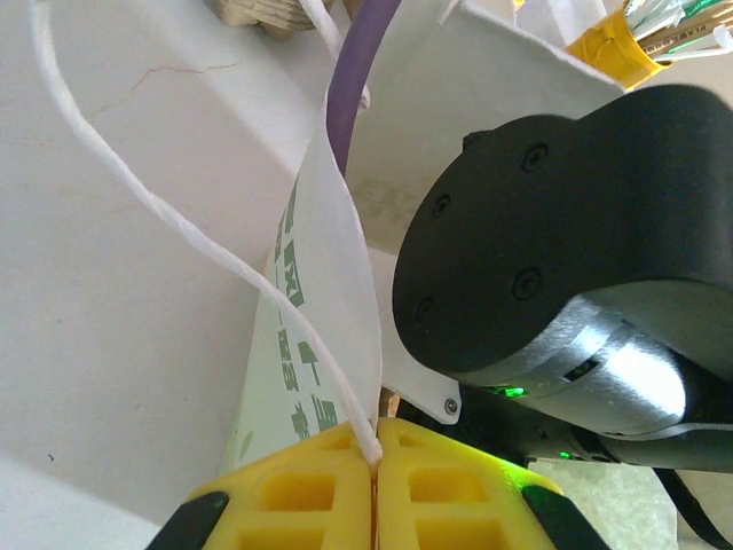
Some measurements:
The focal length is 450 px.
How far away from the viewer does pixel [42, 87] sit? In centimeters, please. 30.1 cm
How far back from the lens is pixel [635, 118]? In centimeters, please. 7.2 cm
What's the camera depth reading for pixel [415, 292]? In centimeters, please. 10.6 cm
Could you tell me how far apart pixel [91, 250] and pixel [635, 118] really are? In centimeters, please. 31.2 cm
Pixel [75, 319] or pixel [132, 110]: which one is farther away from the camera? pixel [132, 110]
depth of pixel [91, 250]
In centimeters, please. 29.0 cm
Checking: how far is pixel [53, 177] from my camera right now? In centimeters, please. 29.0 cm
